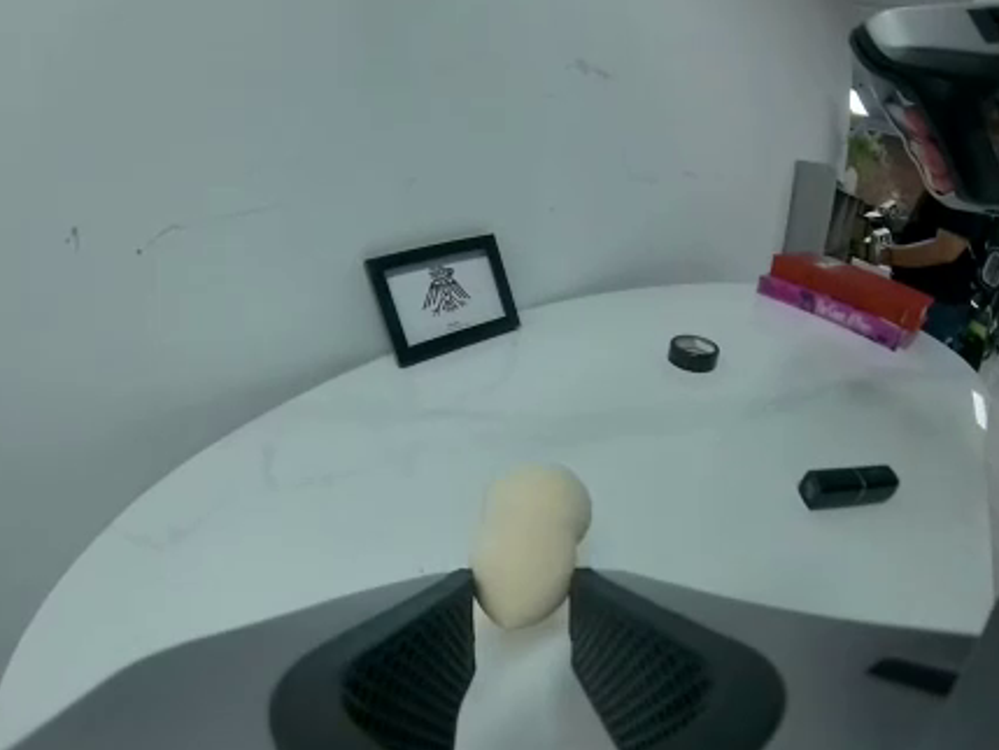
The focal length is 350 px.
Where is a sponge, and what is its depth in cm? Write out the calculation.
Pixel: (527, 543)
Opposite edges: (509, 626), (549, 466)
Size in pixels = √((549 - 509)² + (626 - 466)²) = 165 px
Actual size ≈ 5.8 cm
Depth = focal length · actual size / size in pixels = 350 · 5.8 / 165 = 12.3 cm
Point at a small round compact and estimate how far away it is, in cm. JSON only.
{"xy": [695, 352], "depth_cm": 31.3}
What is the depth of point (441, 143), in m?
0.313
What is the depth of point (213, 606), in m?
0.150
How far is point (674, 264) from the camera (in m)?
0.622
